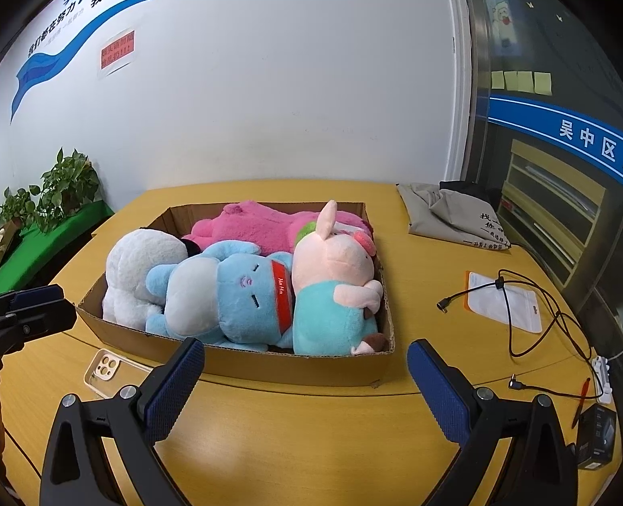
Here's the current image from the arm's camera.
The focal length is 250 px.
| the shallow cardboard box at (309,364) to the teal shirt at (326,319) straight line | 2.0 inches |
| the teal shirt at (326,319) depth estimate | 9.4 inches |
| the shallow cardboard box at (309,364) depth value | 9.0 inches |
